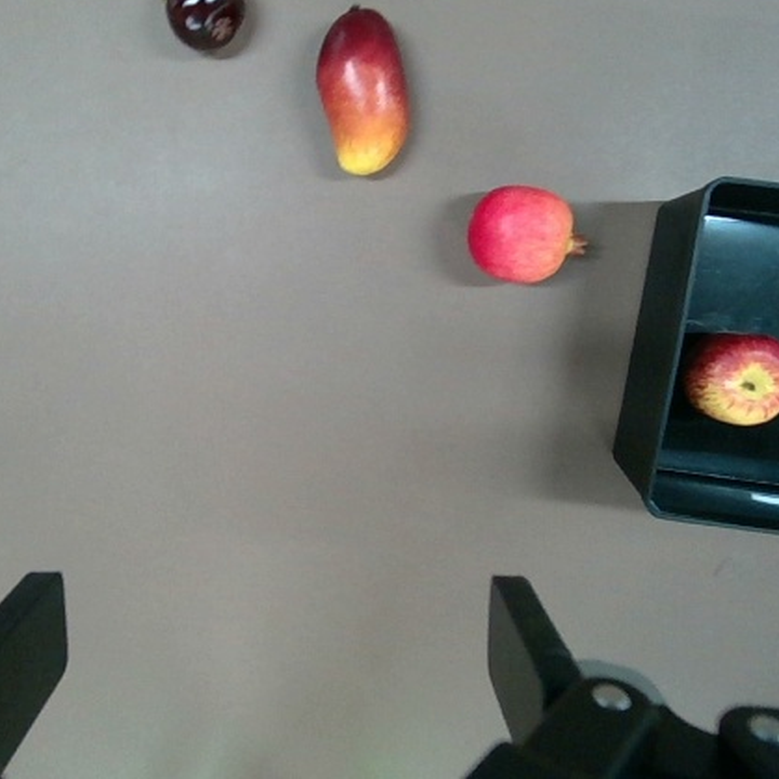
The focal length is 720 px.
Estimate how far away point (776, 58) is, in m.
0.559
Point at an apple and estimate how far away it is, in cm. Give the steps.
Position in the image: (739, 374)
Edges: (740, 333), (740, 424)
Apparent size = 424 − 333 = 91 px
Actual size ≈ 6.8 cm
Depth = focal length × actual size / apparent size = 720 × 6.8 / 91 = 53.8 cm
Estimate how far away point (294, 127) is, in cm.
59.2
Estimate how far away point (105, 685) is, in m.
0.677
